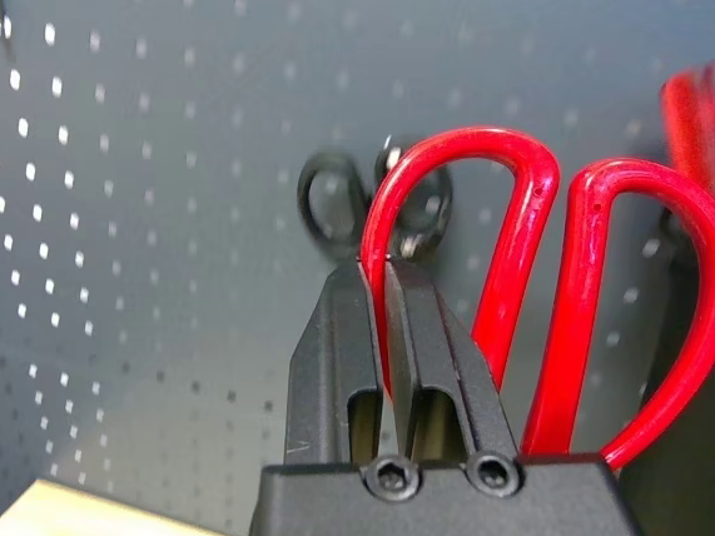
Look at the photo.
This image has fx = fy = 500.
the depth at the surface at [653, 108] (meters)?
I'd say 0.192 m.

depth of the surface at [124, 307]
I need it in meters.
About 0.298 m.

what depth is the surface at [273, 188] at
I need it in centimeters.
The surface at [273, 188] sits about 24.5 cm away.

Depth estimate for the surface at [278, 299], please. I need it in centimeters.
About 27.2 cm.

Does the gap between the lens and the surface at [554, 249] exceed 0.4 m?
No

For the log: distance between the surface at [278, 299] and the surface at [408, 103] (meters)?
The distance is about 0.125 m.

